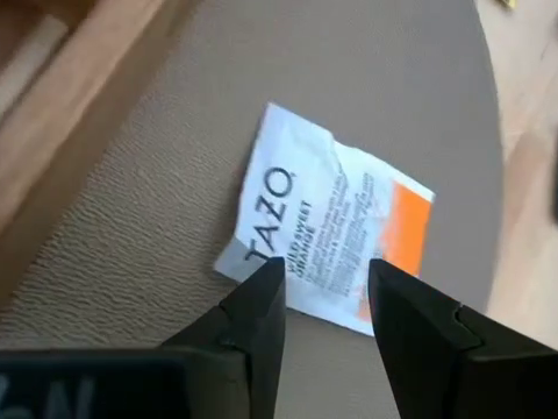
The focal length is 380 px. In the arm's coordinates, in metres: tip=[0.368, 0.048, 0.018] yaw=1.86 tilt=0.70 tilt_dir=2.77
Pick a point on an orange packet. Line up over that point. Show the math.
Orange packet: pixel (329, 238)
Where the gripper would land: (301, 279)
Gap right in the picture ≈ 0.012 m
Gap up in the picture ≈ 0.014 m
Picture right, in the arm's axes = (cos(yaw), sin(yaw)) = (cos(1.86), sin(1.86)) = (-0.285, 0.958)
Picture up, in the arm's axes = (-sin(yaw), cos(yaw)) = (-0.958, -0.285)
Move = gap right · picture right + gap up · picture up = 0.012 · (-0.285, 0.958) + 0.014 · (-0.958, -0.285) = (-0.017, 0.008) m
Goal = tip + move = (0.368, 0.048) + (-0.017, 0.008) = (0.351, 0.056) m
Distance to move = √((-0.017)² + 0.008²) = 0.019 m
Lined up to begin with (within 0.02 m)? 0.019 < 0.02, so yes
